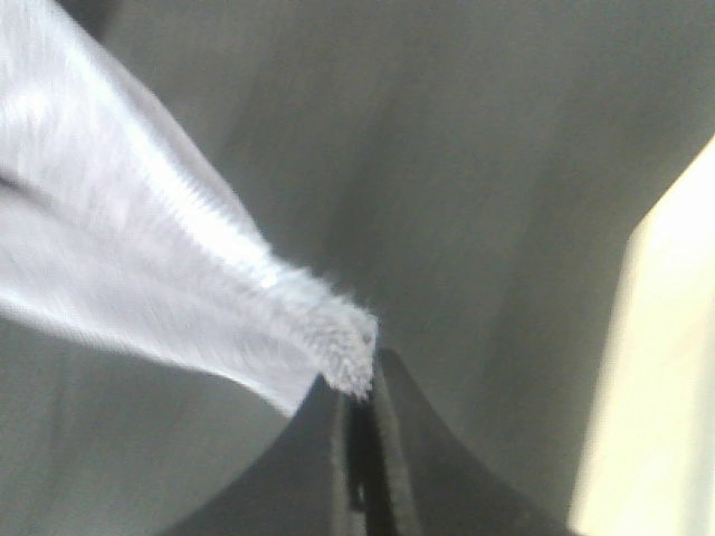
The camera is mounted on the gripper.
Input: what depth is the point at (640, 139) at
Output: The camera is 49.3 centimetres from the point at (640, 139).
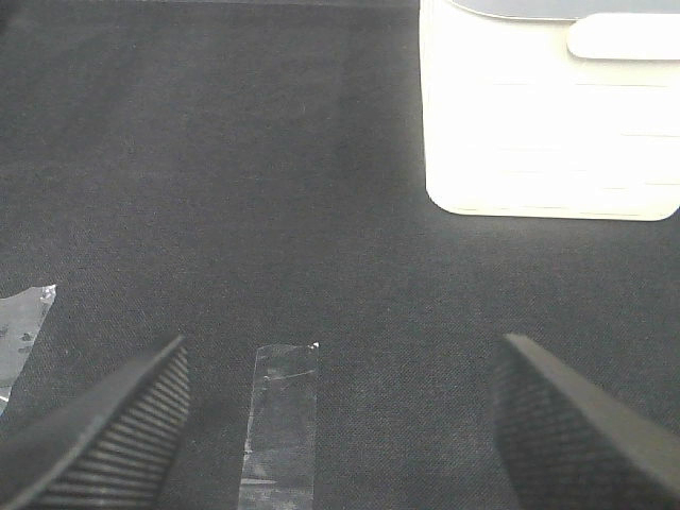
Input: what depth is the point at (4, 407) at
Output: The camera is 35.4 centimetres from the point at (4, 407).
